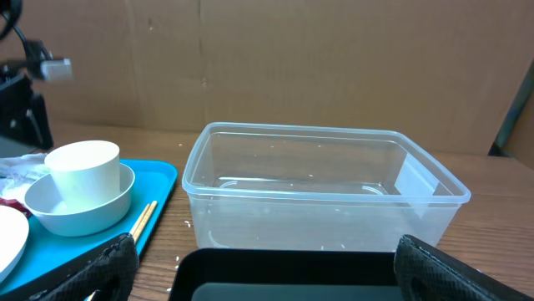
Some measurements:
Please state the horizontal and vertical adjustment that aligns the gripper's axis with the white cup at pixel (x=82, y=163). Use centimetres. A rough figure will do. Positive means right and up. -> [-24, -9]
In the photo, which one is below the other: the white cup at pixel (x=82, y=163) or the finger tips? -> the finger tips
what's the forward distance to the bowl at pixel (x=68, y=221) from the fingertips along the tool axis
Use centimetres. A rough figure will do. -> 17
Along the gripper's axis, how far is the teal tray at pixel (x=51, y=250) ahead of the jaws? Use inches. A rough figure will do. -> 6
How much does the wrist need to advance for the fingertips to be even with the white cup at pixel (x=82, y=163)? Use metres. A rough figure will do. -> 0.23
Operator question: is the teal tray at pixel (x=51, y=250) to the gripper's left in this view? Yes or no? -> yes
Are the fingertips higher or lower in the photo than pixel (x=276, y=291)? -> higher
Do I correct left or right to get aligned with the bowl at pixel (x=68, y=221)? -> left
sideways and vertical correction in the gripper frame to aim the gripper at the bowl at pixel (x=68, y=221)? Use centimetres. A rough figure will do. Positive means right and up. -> [-23, -13]
